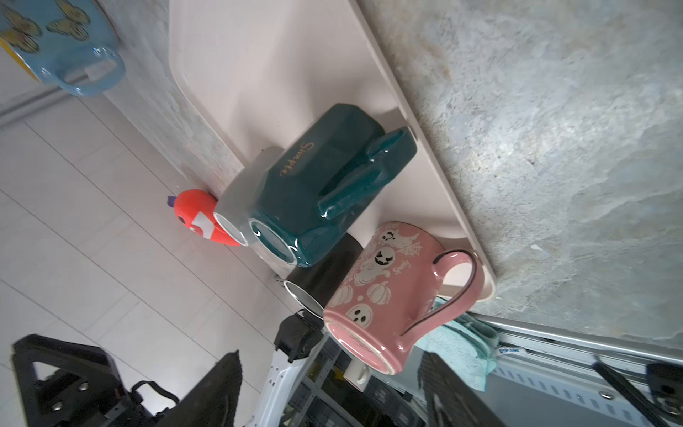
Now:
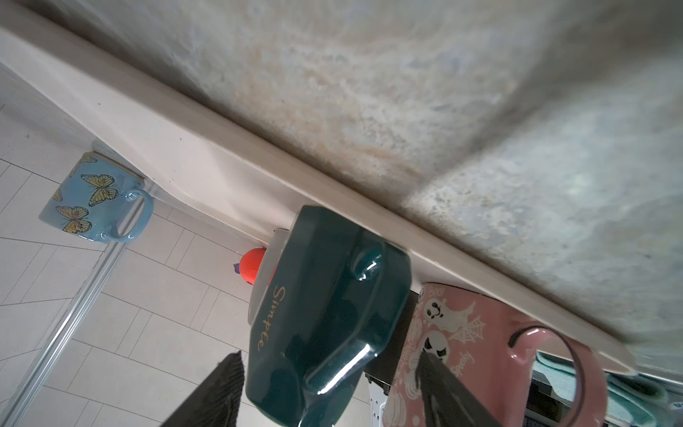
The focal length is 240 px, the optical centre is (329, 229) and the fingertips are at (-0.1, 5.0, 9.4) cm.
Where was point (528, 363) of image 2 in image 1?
[440, 280]
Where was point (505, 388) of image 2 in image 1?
[423, 289]
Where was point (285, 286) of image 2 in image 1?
[313, 143]
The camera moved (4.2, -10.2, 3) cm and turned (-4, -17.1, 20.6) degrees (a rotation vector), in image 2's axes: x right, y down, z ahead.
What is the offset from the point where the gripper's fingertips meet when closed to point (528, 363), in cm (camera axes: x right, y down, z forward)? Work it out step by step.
Match in image 1: (440, 280)
Lens distortion: small
Without the rotation = (440, 280) rotated by (4, 17.1, -20.6) degrees = (553, 206)
Parallax in y = 206 - 363 = -157 px
Pixels from centre = 206 - 229 = -23 px
Depth = (focal length * move down - pixels from centre * move ahead) / parallax = (240 * (-10.2) - (-23) * 3) / (-157) = (-2448 - (-69)) / (-157) = -2379 / (-157) = 15.2 cm
Right of the camera ~ 12.7 cm
Down from the camera ~ 7.9 cm
Offset = (right, down, depth) - fingertips = (12.7, 7.9, 15.2) - (-0.1, 5.0, 9.4) = (12.8, 2.9, 5.8) cm
Between the fingers? no
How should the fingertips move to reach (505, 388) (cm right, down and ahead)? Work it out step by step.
Match in image 1: (423, 289)
Lens distortion: small
Without the rotation = (423, 289) rotated by (4, 17.1, -20.6) degrees = (533, 224)
Parallax in y = 224 - 388 = -164 px
Pixels from centre = 224 - 229 = -5 px
Depth = (focal length * move down - pixels from centre * move ahead) / parallax = (240 * (-10.2) - (-5) * 3) / (-164) = (-2448 - (-15)) / (-164) = -2433 / (-164) = 14.8 cm
Right of the camera ~ 10.9 cm
Down from the camera ~ 9.1 cm
Offset = (right, down, depth) - fingertips = (10.9, 9.1, 14.8) - (-0.1, 5.0, 9.4) = (11.0, 4.1, 5.4) cm
Between the fingers? no
